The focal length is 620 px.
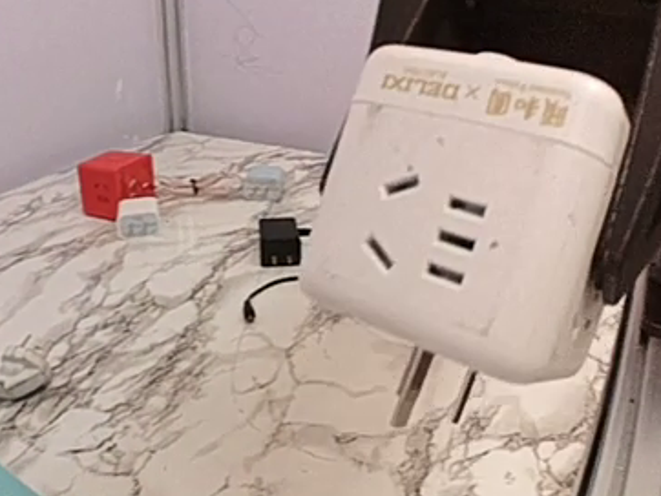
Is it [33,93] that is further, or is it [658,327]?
[33,93]

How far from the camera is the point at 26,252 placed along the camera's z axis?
54.9 centimetres

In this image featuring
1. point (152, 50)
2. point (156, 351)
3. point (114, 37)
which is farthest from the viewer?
point (152, 50)

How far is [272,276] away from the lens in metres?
0.513

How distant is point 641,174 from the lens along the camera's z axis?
4.24 inches

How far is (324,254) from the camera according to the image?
0.416 feet

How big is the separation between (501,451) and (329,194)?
25.3 centimetres

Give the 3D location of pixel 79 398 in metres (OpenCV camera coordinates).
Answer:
(-0.156, 0.093, 0.355)

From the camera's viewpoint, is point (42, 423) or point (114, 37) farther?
point (114, 37)

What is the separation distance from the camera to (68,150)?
82.4 cm

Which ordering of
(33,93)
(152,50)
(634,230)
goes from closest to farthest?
(634,230) < (33,93) < (152,50)

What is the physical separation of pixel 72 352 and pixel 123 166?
0.256 meters

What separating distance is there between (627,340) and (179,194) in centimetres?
49.3

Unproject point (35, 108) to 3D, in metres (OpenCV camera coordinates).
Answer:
(-0.394, -0.197, 0.758)

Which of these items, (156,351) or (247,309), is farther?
(247,309)

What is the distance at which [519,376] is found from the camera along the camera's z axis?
103mm

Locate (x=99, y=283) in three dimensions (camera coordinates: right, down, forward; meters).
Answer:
(-0.193, 0.028, 0.493)

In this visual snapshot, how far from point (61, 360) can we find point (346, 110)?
580 mm

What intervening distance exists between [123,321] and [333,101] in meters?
0.526

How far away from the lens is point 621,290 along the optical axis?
110mm

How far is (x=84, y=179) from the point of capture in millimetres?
612

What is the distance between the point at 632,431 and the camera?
0.340 meters

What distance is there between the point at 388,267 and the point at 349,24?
759 millimetres
